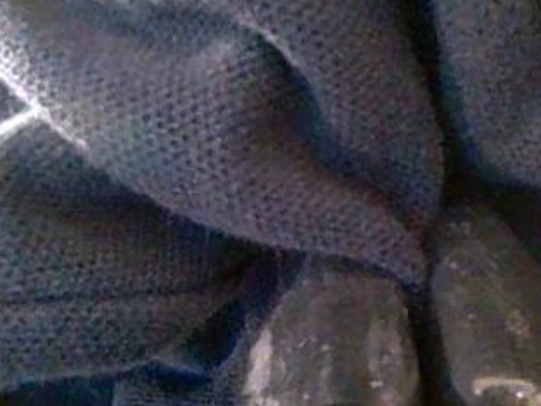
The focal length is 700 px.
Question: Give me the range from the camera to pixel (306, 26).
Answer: 2.4 inches.

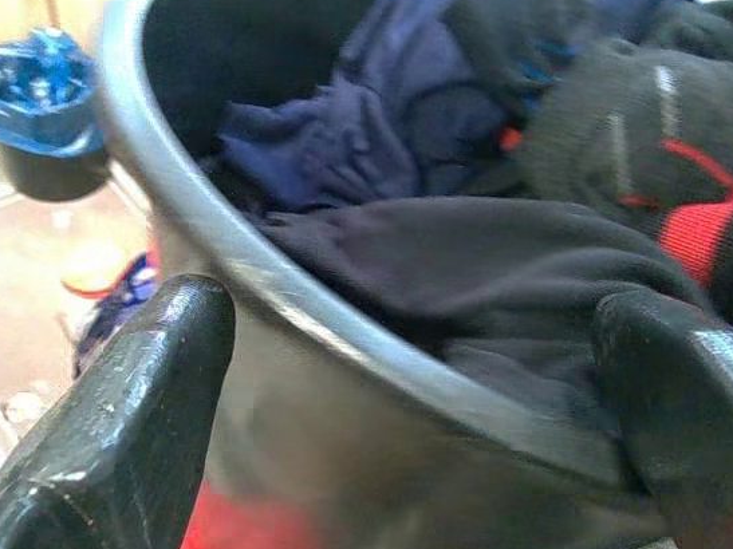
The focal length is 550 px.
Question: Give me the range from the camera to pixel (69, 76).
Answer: 36.1 inches.

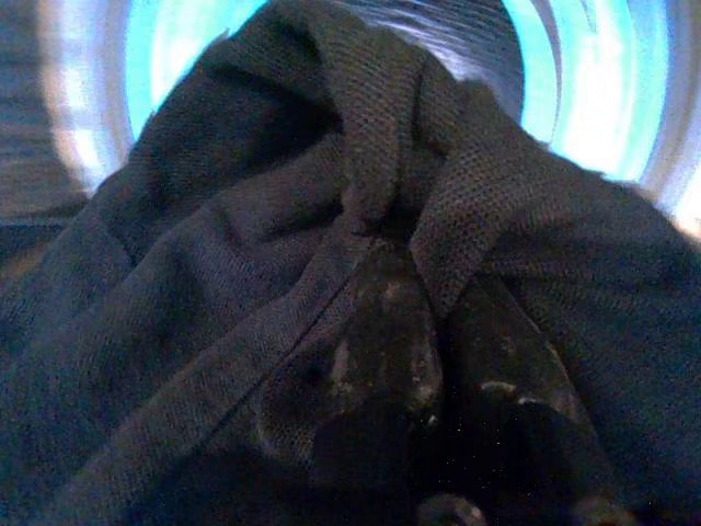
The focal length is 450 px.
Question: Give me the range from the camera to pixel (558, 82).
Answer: 15.9 inches.

